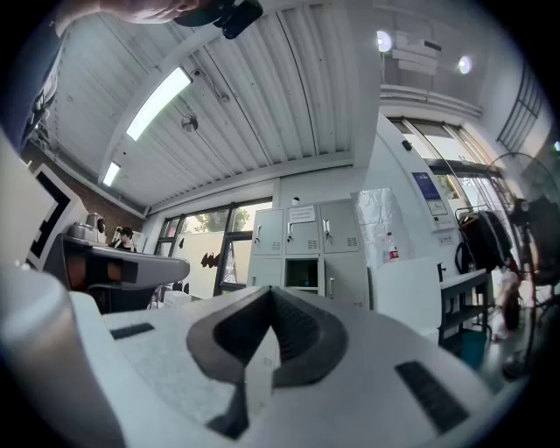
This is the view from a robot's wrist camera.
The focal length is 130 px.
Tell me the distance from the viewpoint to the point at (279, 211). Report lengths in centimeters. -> The point at (279, 211) is at a depth of 119.4 cm.
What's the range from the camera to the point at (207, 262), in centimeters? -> The z-distance from the camera to the point at (207, 262) is 211.2 cm.
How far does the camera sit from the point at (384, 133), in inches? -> From where the picture was taken, the point at (384, 133) is about 67.0 in away.
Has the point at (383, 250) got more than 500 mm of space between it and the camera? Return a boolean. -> true
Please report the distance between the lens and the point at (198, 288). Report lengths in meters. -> The point at (198, 288) appears at a camera distance of 1.956 m.
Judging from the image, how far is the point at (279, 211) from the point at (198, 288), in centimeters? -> The point at (279, 211) and the point at (198, 288) sit about 197.7 cm from each other.
